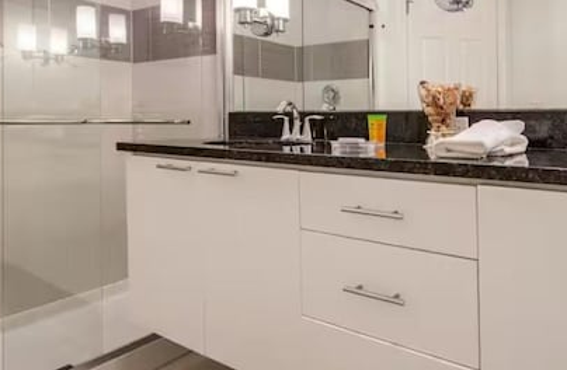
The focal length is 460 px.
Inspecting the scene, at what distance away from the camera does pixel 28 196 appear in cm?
239

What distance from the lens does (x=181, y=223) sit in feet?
4.96

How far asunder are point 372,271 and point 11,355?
5.61 ft

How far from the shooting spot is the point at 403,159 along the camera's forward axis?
39.5 inches

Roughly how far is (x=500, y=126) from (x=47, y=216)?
2202 mm

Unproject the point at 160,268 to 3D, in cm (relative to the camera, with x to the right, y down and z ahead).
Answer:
(-40, 27, 162)

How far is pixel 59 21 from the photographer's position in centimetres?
239

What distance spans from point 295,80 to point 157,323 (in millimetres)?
1124

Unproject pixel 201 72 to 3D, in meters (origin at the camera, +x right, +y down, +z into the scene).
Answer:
(-0.41, -0.57, 2.34)

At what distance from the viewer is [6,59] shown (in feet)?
7.27

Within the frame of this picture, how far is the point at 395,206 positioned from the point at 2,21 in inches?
82.7

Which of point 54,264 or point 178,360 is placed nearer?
point 178,360

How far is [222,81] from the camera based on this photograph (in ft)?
7.37

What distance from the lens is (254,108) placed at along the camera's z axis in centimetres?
223

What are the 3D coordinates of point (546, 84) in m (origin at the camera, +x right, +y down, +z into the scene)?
(0.80, -0.30, 1.32)

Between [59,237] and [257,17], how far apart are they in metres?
1.50

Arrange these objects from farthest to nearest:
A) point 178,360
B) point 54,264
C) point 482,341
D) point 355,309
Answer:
point 54,264 > point 178,360 > point 355,309 > point 482,341

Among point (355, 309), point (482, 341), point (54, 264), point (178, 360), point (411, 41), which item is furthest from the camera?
point (54, 264)

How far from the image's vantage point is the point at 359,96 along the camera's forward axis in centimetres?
178

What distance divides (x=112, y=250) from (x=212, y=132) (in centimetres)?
87

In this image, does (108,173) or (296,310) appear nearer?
(296,310)

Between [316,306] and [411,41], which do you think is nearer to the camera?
[316,306]

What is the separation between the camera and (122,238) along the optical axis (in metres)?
2.61
